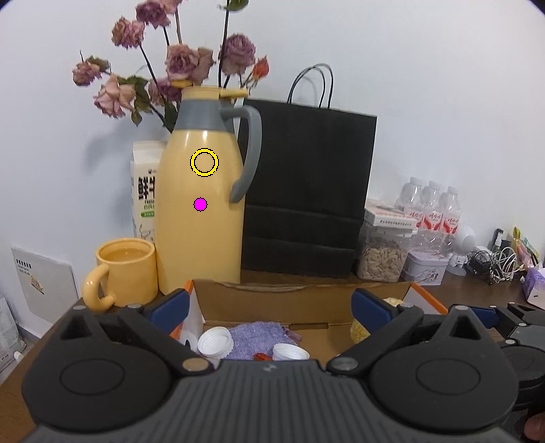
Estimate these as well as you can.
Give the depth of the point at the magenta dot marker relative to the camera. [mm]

321 millimetres

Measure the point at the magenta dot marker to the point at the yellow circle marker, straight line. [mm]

56 millimetres

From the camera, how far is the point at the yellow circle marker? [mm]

312 millimetres

